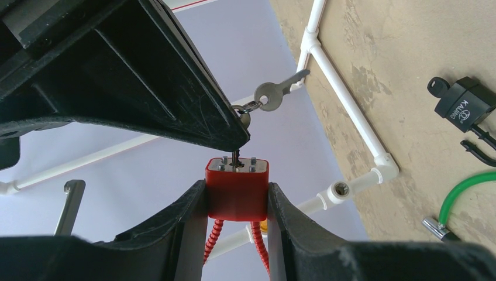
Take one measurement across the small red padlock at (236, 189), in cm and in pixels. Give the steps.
Real size ≈ 2.9 cm
Endpoints: (235, 221), (237, 168)
Apparent size = √((237 - 235)² + (221 - 168)²) = 53 px
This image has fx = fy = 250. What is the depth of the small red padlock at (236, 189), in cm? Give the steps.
Depth = focal length · real size / apparent size = 250 · 2.9 / 53 = 13.7 cm
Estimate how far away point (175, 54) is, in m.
0.108
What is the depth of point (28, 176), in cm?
68.8
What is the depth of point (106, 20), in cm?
9.8
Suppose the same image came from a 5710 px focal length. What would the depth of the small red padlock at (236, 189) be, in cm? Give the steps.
Depth = focal length · real size / apparent size = 5710 · 2.9 / 53 = 312.4 cm
